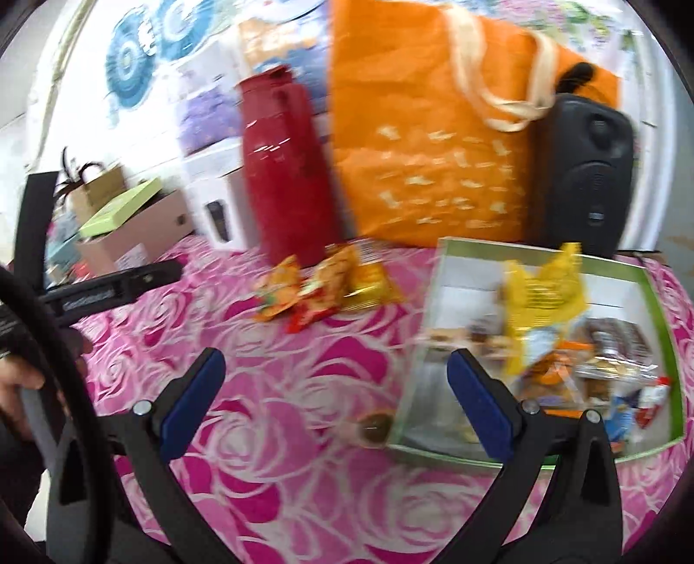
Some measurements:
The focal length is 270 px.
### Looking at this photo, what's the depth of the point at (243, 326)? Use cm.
30.8 cm

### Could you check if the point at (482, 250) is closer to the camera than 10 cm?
no

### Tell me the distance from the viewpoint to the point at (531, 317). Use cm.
14.6 cm

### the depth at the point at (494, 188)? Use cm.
28.9 cm

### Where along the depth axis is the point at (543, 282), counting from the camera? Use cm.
14.8 cm

